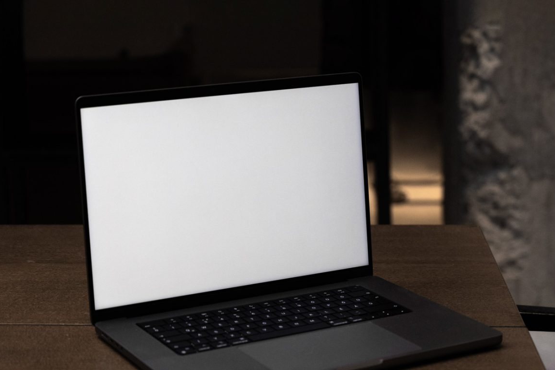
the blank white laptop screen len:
0.31 m.
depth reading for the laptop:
1.41 m.
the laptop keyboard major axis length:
0.28 m.
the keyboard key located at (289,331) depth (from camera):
1.29 m.
